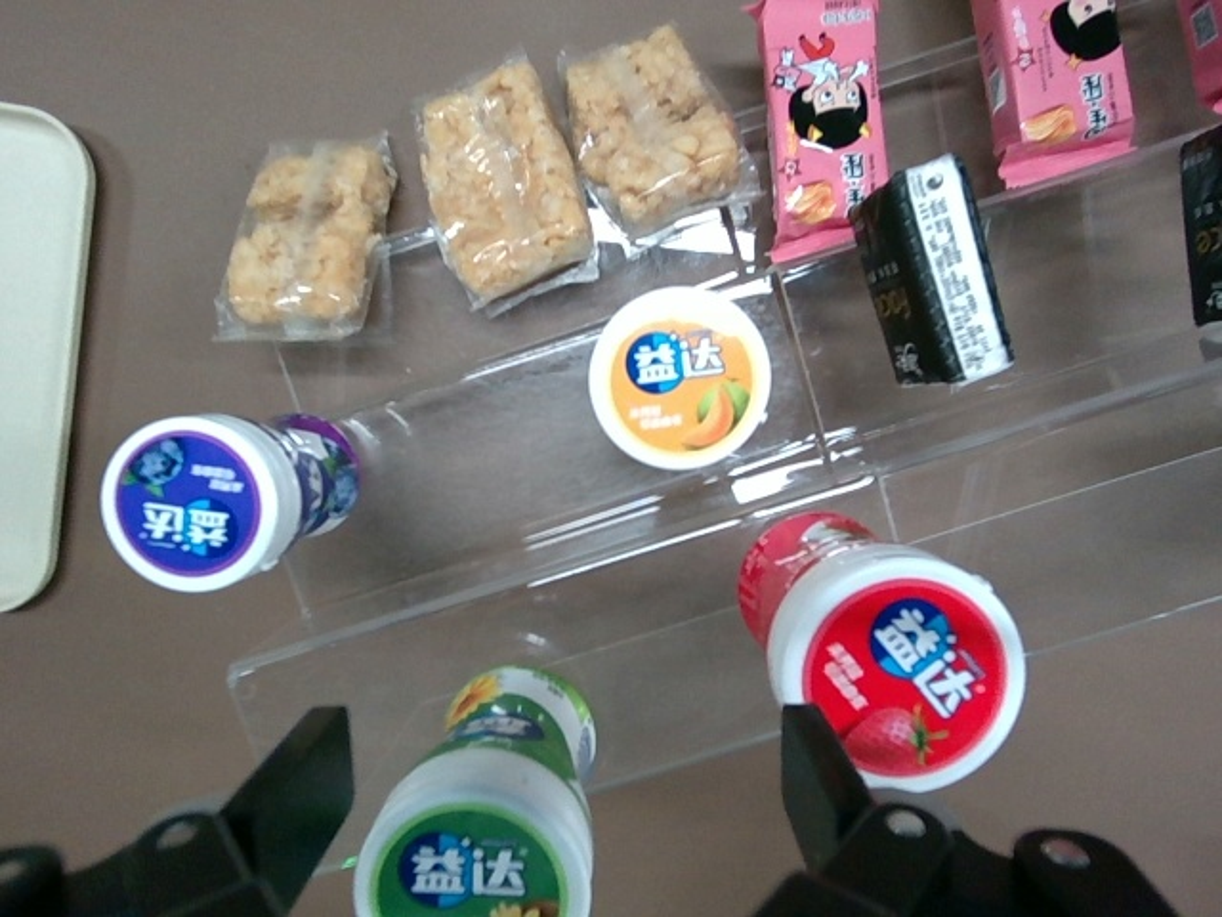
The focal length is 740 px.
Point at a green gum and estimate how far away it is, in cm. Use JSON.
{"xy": [476, 833], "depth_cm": 16.0}
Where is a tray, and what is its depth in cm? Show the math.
Pixel: (39, 344)
Edges: (48, 115), (48, 583)
Span in the image = 583 − 115 = 468 px
Physical span ≈ 24.6 cm
Depth = focal length × physical span / span in the image = 740 × 24.6 / 468 = 38.9 cm
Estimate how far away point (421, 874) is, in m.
0.16
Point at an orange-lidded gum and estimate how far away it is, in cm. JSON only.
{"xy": [676, 377], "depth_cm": 21.9}
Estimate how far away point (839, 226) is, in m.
0.33
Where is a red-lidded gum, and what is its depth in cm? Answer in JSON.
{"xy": [894, 654], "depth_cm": 16.2}
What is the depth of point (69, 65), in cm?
38.2
